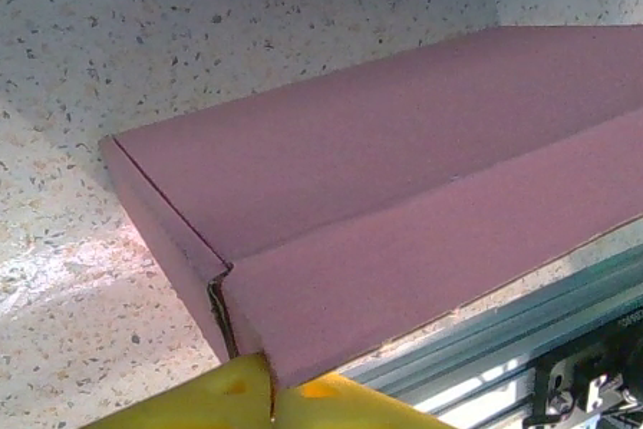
Q1. Is the rail seen at (551, 316) to your left, gripper-wise?
(A) No
(B) Yes
A1. (A)

Q2. How distant is the paper box seen at (451, 171) from the gripper fingertips?
(A) 1.6 centimetres
(B) 4.1 centimetres
(C) 2.5 centimetres
(D) 6.6 centimetres
A2. (D)

Q3. If I'm looking through this camera, how far away is the rail seen at (551, 316)?
(A) 36.8 centimetres
(B) 23.3 centimetres
(C) 58.2 centimetres
A3. (A)

